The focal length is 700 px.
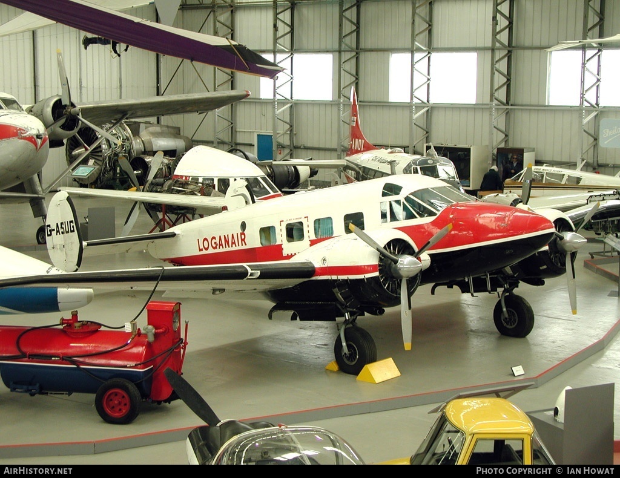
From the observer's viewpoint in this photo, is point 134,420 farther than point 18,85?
No

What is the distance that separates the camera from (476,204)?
11.0m

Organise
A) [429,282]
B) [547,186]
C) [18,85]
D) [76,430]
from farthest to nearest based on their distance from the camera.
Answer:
[18,85], [547,186], [429,282], [76,430]

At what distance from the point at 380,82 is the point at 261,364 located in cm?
2359

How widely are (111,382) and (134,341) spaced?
58 cm

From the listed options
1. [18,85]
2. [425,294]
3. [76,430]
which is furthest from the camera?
[18,85]

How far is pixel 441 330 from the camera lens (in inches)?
501

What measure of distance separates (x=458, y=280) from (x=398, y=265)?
265 cm

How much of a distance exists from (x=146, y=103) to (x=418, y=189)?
12.4 metres

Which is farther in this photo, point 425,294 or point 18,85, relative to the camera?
point 18,85

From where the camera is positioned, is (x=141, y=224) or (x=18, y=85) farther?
(x=18, y=85)

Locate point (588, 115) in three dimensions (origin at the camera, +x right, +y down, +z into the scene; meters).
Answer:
(10.48, -4.66, 26.52)

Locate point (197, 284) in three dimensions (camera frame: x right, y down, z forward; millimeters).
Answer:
(-1555, 621, 9695)

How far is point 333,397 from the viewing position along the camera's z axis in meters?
9.38

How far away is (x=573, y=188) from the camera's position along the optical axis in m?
22.2

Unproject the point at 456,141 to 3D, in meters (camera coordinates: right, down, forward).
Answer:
(6.28, -4.16, 30.12)

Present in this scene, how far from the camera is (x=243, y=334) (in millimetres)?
12414

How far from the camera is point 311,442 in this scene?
5160 mm

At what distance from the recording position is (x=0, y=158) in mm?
16734

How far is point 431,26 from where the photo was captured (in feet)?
98.5

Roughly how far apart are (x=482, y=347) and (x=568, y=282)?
1.74 metres

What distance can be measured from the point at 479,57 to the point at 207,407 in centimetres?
2568

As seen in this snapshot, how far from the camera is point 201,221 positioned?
1292cm
